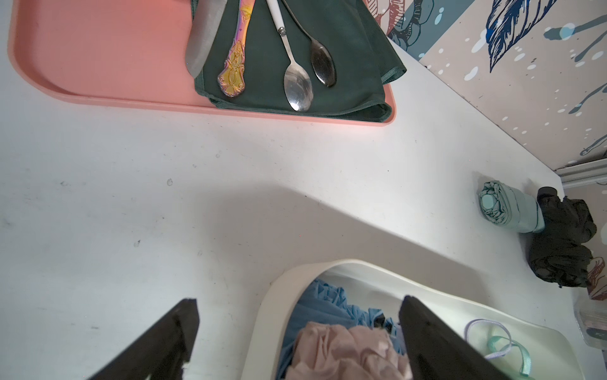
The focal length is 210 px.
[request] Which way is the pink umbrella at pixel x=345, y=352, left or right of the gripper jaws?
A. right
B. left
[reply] A.
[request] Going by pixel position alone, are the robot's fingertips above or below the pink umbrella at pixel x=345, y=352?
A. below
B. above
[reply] B.
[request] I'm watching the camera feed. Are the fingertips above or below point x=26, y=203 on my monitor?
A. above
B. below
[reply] B.
